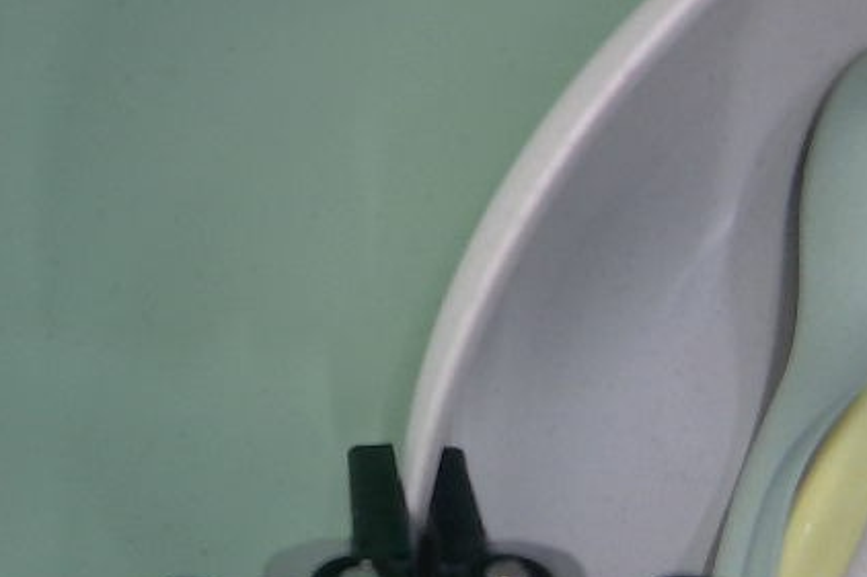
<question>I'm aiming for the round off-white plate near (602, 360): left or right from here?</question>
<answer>Right</answer>
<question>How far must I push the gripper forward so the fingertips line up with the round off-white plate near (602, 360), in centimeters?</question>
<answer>1.9 cm</answer>
